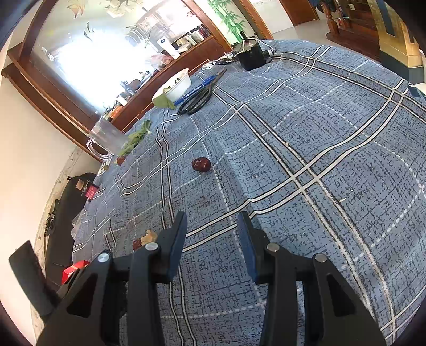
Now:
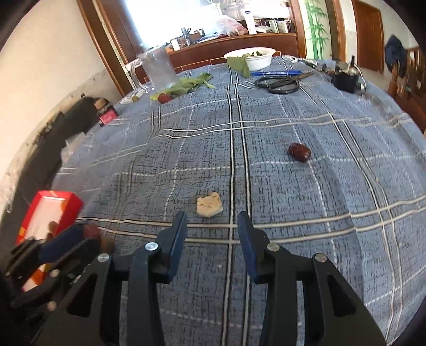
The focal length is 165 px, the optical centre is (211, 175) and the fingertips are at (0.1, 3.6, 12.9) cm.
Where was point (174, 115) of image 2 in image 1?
[128, 173]
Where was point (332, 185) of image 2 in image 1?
[231, 179]
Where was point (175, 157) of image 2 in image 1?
[132, 208]
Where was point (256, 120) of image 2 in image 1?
[177, 150]
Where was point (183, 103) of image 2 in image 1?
[130, 161]
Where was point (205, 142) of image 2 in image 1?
[147, 188]
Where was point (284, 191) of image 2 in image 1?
[193, 205]
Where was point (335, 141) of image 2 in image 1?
[239, 131]
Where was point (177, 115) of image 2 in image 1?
[130, 173]
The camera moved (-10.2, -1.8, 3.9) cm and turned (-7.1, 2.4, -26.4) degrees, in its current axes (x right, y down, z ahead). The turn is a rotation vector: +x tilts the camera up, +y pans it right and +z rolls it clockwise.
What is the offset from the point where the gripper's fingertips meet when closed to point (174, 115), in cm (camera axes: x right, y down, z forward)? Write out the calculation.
In image 1: (128, 173)
Lens distortion: too large to triangulate
Estimated depth ≈ 28.6 cm
Right of the camera ≈ -6.9 cm
Down from the camera ≈ -11.3 cm
Offset = (right, down, depth) - fingertips = (-6.9, -11.3, 28.6) - (0.1, 3.6, 12.9) = (-7.0, -14.9, 15.7) cm
Would closing now pinch that exact spot? no
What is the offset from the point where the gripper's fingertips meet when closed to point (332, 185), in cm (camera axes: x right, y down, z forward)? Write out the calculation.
In image 1: (231, 179)
Lens distortion: too large to triangulate
Estimated depth ≈ 12.8 cm
Right of the camera ≈ 11.9 cm
Down from the camera ≈ 0.9 cm
Offset = (right, down, depth) - fingertips = (11.9, 0.9, 12.8) - (0.1, 3.6, 12.9) = (11.8, -2.7, -0.1) cm
Would closing now pinch that exact spot? no
